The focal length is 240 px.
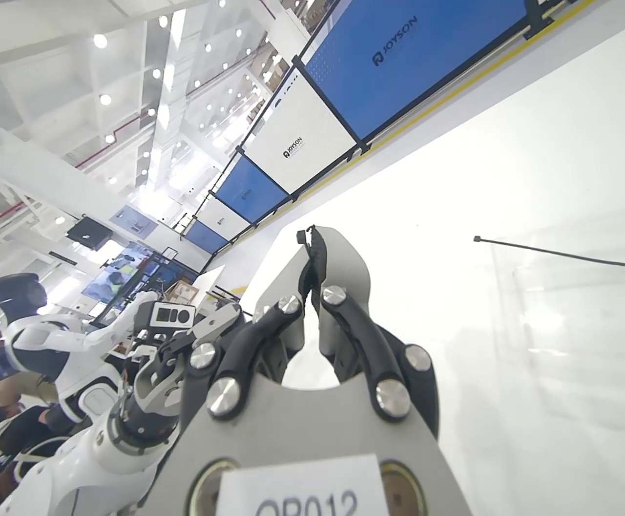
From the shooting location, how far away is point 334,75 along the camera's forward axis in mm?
2042

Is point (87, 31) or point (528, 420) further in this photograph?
point (87, 31)

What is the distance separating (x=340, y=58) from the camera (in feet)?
6.338

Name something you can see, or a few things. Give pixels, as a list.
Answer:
- loose black tie (554, 252)

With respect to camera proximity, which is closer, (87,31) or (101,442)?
(101,442)

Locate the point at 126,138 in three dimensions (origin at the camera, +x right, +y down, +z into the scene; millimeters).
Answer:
(-4577, -2607, 5211)

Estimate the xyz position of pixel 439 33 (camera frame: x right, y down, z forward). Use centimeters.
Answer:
(92.8, -160.5, 165.4)

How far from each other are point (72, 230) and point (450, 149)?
6.276 metres

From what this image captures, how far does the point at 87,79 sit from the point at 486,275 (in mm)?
6747

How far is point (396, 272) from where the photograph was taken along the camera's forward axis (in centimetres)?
29.8

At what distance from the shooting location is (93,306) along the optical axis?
4165 millimetres

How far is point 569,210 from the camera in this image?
19.8 cm

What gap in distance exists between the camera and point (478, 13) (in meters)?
1.521

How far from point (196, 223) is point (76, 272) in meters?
2.737

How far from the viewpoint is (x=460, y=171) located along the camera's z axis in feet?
1.060

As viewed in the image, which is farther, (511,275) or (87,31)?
(87,31)

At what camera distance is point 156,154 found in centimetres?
550.9

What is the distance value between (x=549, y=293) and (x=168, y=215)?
6704mm
